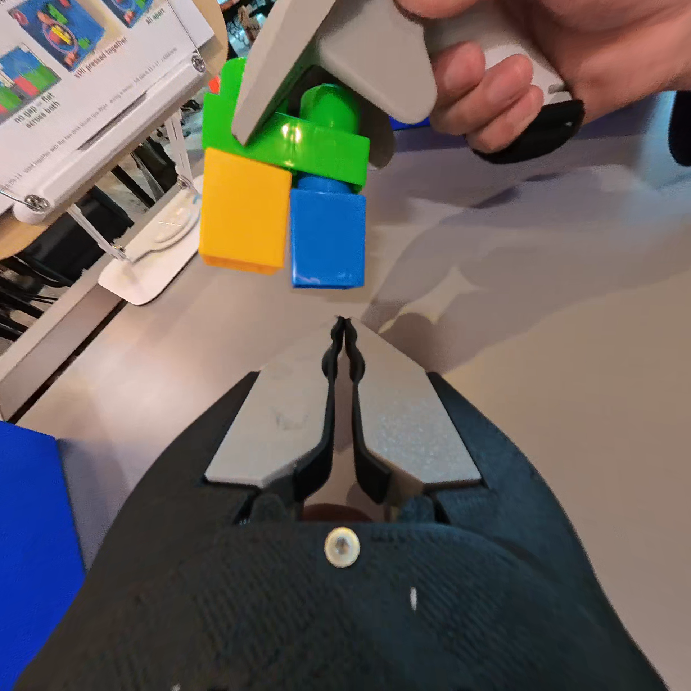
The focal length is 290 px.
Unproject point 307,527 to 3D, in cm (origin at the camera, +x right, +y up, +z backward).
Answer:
(-0.7, -3.3, -5.2)

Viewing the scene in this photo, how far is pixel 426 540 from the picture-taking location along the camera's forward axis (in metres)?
0.051

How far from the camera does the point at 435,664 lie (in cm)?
3.8

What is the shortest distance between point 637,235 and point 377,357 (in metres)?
0.181

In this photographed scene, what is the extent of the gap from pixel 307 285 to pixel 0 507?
240 millimetres

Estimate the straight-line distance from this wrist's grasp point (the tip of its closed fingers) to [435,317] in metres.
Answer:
0.068

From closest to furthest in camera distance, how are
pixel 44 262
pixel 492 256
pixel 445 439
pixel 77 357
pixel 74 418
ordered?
pixel 445 439
pixel 492 256
pixel 74 418
pixel 77 357
pixel 44 262

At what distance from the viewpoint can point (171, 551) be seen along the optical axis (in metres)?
0.052

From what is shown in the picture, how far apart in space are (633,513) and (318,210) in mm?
172

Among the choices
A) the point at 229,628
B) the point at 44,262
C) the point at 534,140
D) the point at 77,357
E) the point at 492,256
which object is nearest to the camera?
the point at 229,628

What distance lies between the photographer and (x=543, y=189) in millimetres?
207

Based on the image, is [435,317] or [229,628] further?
[435,317]

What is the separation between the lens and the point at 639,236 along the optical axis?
0.542 feet

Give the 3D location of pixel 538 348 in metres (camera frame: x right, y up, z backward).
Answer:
(0.104, -0.002, -0.156)

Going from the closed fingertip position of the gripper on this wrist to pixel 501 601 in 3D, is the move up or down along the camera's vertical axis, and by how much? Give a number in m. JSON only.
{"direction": "down", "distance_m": 0.053}

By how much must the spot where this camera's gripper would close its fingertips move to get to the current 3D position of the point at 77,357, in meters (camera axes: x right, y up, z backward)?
(-0.300, -0.028, -0.173)

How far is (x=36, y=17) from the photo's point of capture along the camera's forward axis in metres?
0.207

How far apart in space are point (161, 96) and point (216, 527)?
347mm

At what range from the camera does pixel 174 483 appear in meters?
0.063

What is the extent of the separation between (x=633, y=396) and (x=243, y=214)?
185 millimetres

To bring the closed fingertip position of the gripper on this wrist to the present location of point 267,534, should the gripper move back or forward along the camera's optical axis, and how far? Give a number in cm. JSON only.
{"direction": "back", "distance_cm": 10.1}

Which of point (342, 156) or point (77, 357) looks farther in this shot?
point (77, 357)

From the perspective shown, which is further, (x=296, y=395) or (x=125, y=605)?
(x=296, y=395)

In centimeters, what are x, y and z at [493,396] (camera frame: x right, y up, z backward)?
(7.8, -2.7, -15.3)

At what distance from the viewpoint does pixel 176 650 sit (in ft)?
0.129

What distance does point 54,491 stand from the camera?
218mm

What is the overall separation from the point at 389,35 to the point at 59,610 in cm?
31.4
